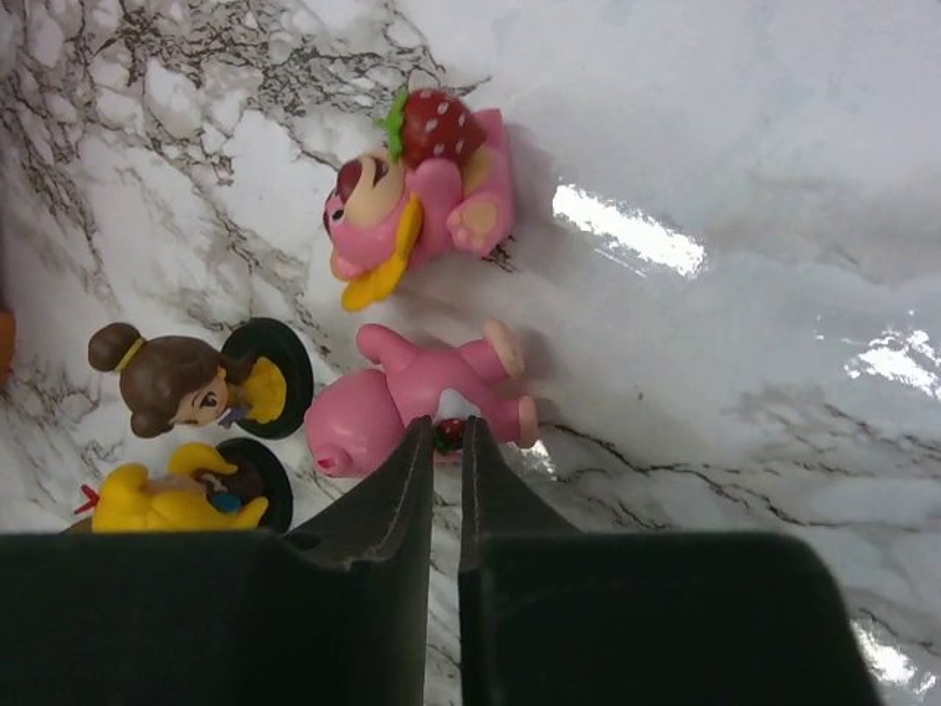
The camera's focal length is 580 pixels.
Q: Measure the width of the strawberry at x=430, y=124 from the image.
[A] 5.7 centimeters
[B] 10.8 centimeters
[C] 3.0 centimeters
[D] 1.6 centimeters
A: [D] 1.6 centimeters
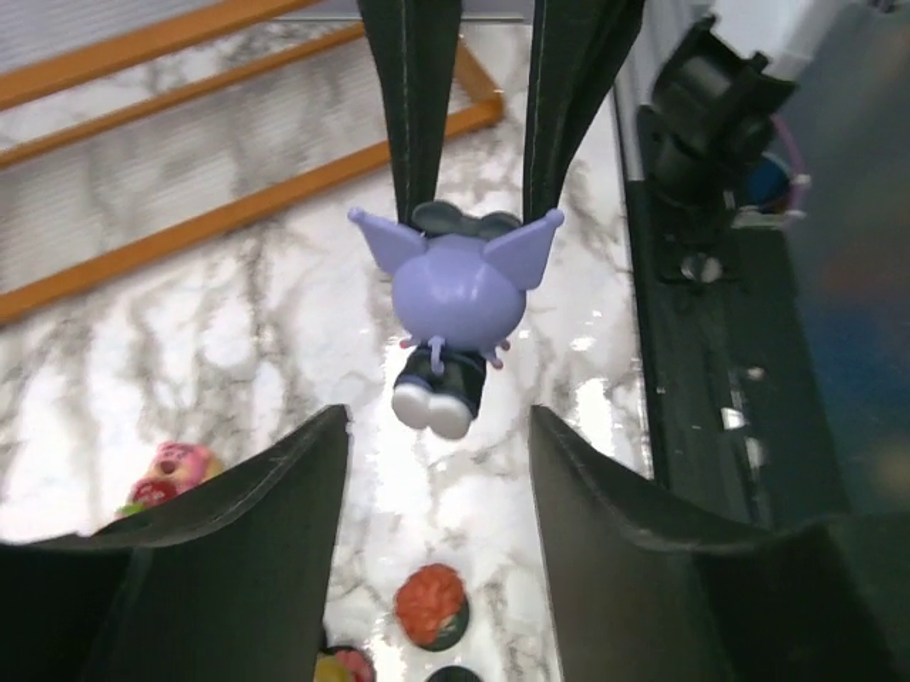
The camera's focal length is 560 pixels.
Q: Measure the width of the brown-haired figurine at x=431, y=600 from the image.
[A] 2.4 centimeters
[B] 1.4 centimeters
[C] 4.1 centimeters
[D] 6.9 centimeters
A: [C] 4.1 centimeters
